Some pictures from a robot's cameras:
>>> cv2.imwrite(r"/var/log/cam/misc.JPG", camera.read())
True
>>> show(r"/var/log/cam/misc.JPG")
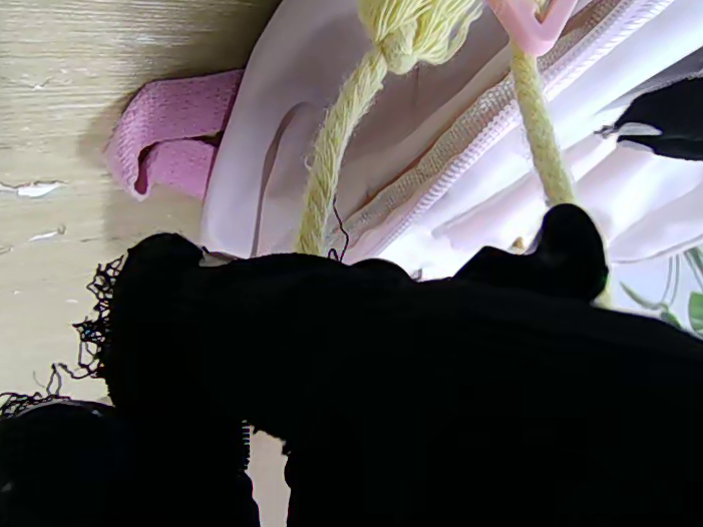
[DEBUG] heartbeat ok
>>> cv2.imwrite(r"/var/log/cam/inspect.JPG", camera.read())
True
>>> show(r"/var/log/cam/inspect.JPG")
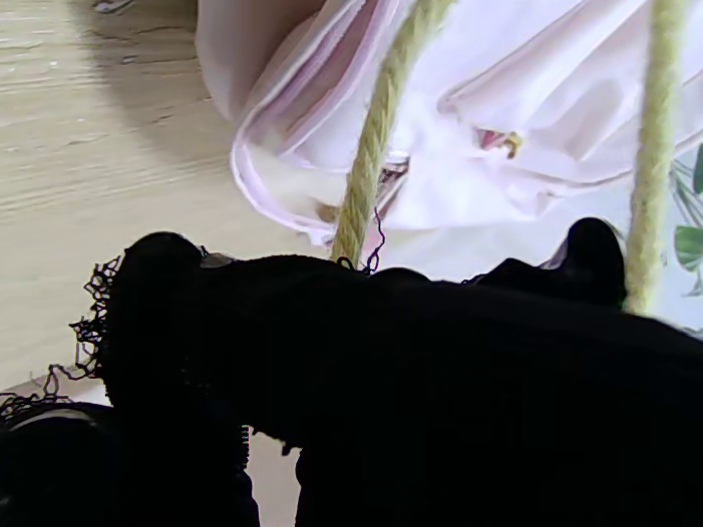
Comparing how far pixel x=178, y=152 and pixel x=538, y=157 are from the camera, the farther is pixel x=538, y=157.
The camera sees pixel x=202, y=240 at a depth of 38.0 centimeters.
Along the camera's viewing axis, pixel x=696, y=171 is 102.1 centimeters out.
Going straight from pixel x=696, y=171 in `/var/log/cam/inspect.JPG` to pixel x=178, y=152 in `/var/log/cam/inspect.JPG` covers 102.7 centimeters.
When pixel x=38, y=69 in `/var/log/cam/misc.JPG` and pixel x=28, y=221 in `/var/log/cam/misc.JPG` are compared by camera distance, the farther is pixel x=28, y=221 in `/var/log/cam/misc.JPG`.
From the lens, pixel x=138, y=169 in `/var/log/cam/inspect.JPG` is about 27.3 centimeters away.
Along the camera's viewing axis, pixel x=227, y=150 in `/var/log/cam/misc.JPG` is 21.0 centimeters out.
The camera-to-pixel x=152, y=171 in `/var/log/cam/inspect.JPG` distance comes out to 28.1 centimeters.
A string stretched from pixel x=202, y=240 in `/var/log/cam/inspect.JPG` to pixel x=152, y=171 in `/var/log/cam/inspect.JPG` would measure 10.4 centimeters.
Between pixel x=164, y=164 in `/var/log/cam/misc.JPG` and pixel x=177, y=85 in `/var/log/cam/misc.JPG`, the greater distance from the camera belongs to pixel x=164, y=164 in `/var/log/cam/misc.JPG`.
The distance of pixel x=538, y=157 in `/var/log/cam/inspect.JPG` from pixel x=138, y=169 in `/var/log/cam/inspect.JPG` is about 25.3 centimeters.
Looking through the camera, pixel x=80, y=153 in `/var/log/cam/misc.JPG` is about 20.0 centimeters away.
